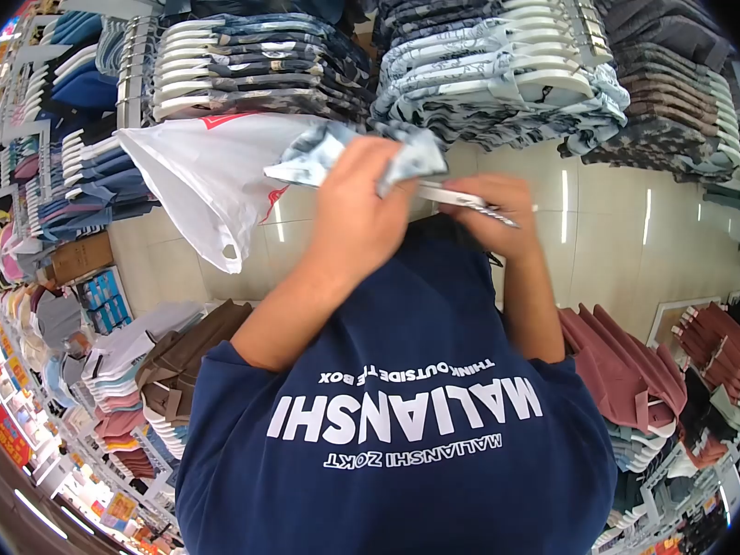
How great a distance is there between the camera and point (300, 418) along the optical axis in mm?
201

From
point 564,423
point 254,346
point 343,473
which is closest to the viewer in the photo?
point 343,473

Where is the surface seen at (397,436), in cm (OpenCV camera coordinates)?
(2.0, 11.4, 18.3)

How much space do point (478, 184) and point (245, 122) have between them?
0.365 m

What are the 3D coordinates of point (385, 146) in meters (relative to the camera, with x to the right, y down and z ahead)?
(0.013, -0.105, 0.214)

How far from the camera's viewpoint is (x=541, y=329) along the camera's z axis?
1.049 ft

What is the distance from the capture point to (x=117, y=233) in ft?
6.051

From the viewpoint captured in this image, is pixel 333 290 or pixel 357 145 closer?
pixel 357 145

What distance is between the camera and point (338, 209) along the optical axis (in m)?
0.214

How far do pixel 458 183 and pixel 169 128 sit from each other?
14.47 inches

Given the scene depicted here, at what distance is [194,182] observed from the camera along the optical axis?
0.322 meters

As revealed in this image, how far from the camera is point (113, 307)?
1.943 metres

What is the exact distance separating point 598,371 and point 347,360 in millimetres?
855

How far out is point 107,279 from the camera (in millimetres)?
1957

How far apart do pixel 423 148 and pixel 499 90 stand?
0.687 ft

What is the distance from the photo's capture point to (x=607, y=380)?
646 mm

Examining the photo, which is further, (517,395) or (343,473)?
(517,395)

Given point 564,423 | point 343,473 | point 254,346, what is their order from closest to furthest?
point 343,473 < point 564,423 < point 254,346

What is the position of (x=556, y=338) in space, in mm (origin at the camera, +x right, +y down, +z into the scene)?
(263, 84, 334)

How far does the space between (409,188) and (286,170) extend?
0.177 m

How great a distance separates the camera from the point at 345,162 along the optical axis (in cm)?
21.8

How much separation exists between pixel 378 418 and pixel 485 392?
0.092m
